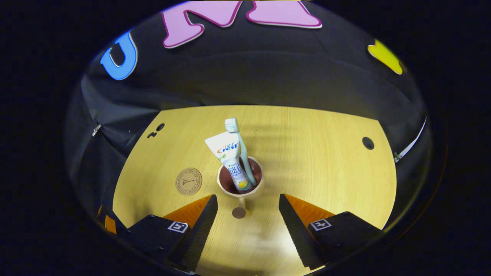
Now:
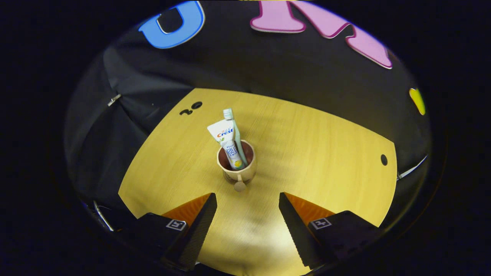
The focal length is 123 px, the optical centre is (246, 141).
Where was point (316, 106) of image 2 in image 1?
[267, 103]
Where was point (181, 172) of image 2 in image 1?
[150, 188]
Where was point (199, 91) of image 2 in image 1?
[163, 113]
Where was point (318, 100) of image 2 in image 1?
[265, 95]
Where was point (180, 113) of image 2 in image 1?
[148, 137]
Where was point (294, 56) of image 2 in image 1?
[216, 59]
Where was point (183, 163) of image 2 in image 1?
[151, 180]
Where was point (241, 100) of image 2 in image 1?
[195, 114]
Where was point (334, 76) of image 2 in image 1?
[266, 63]
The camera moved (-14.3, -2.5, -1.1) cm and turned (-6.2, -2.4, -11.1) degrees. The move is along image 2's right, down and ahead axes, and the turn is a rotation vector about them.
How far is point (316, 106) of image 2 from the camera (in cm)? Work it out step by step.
Same point in image 1: (267, 103)
Lens distortion: too large to triangulate
Depth: about 39.9 cm
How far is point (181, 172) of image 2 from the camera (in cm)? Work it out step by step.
Same point in image 1: (150, 188)
Lens distortion: too large to triangulate
Depth: about 34.7 cm
